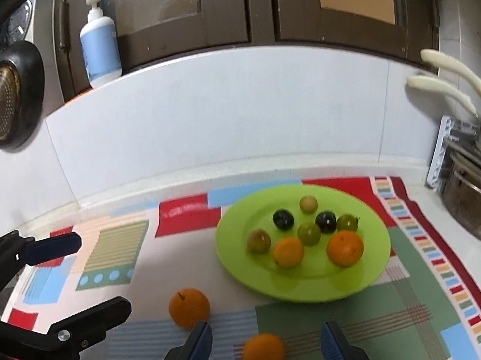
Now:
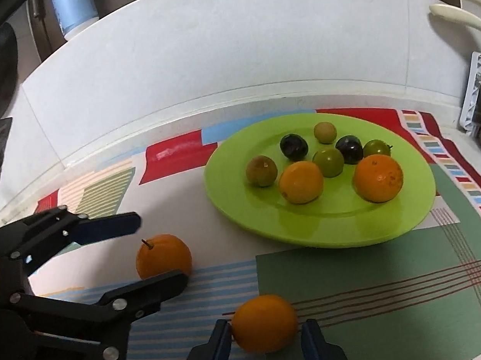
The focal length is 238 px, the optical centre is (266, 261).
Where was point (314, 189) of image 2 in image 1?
[297, 258]
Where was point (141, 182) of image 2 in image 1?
[156, 235]
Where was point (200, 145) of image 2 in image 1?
[207, 208]
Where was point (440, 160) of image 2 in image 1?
[402, 223]
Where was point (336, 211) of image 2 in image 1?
[312, 274]
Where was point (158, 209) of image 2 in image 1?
[173, 262]
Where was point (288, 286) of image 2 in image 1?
[278, 327]
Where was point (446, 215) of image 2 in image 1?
[398, 271]
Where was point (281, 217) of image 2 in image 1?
[273, 279]
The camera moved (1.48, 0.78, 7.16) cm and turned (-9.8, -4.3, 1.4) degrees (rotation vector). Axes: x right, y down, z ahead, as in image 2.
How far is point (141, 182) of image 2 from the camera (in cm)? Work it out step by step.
In image 1: (156, 235)
Lens distortion: too large to triangulate
Depth by eye ≈ 25.6 cm
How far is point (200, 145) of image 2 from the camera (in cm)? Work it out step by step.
In image 1: (207, 208)
Lens distortion: too large to triangulate
Depth by eye ≈ 26.9 cm
